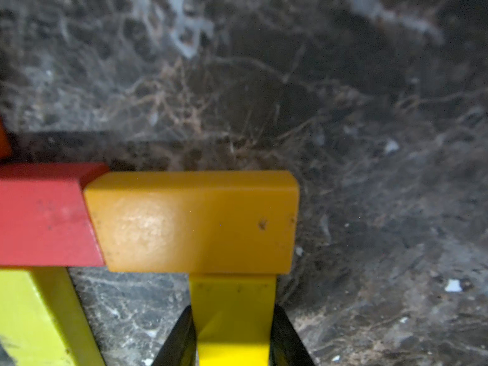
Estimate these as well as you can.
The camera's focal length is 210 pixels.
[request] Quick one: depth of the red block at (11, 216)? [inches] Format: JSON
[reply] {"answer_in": 2.6}
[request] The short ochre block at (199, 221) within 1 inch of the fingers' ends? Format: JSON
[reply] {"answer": false}
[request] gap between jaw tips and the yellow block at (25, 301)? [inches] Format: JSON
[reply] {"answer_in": 3.2}
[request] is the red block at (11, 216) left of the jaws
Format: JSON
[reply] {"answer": true}
